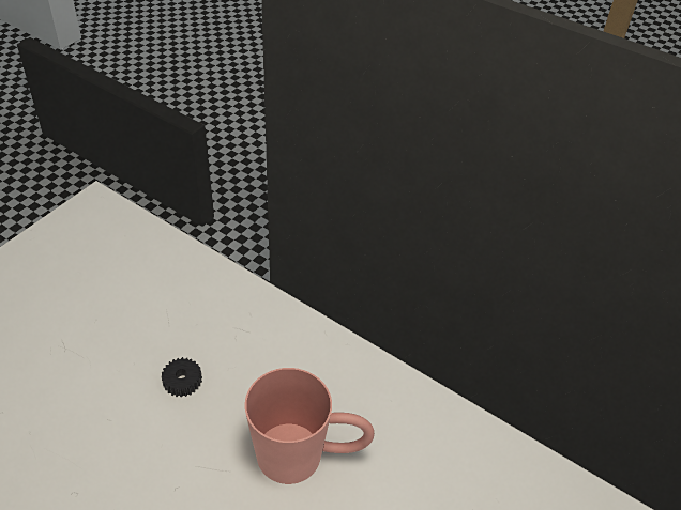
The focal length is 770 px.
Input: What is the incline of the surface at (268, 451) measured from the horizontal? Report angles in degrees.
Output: 85
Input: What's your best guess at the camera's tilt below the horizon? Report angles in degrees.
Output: 46
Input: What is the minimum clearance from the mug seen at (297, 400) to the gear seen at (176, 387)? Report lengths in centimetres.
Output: 8.6
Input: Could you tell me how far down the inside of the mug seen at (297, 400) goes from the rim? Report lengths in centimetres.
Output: 8.3
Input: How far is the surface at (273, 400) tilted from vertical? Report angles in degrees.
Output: 5
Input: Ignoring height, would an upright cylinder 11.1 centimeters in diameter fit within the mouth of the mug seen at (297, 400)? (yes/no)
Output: no
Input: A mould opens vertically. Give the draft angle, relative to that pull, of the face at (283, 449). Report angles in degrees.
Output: 5
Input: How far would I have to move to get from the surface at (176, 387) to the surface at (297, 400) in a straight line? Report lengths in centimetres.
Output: 13.1
